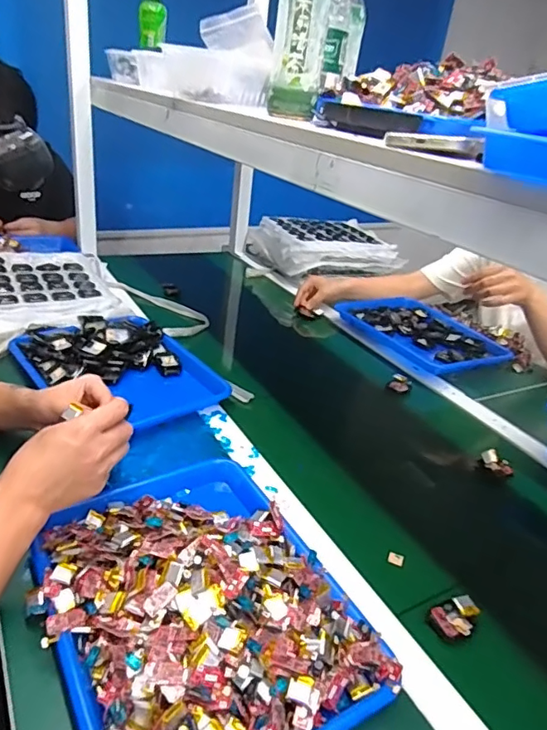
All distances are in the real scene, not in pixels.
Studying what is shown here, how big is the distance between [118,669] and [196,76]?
2.407ft

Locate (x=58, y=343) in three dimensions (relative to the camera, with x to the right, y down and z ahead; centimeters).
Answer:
(-34.5, -3.4, 83.1)

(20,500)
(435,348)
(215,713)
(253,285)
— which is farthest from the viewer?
(253,285)

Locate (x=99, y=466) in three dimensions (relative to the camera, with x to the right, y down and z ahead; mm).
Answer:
(-168, 98, 500)

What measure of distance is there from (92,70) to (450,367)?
3.247 feet

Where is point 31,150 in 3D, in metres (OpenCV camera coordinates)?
(-0.193, -0.170, 0.411)

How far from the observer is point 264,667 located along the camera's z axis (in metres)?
0.426

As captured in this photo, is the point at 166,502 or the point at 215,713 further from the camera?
the point at 166,502

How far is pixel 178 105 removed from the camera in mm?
770

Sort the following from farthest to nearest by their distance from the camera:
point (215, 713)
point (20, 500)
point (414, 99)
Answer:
1. point (414, 99)
2. point (20, 500)
3. point (215, 713)

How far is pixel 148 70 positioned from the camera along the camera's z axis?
1003 mm

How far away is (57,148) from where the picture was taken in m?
1.458

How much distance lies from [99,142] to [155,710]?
5.162 ft

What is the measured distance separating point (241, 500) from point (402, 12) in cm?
119.1

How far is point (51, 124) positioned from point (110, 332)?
90.4 centimetres

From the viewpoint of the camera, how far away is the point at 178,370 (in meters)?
0.853

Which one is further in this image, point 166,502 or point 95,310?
point 95,310

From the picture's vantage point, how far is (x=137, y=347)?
860 millimetres

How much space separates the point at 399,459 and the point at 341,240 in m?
0.572

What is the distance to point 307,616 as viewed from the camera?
1.508 ft

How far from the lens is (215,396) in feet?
2.570

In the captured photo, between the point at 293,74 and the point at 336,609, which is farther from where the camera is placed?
the point at 293,74

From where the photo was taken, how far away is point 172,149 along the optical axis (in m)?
1.749
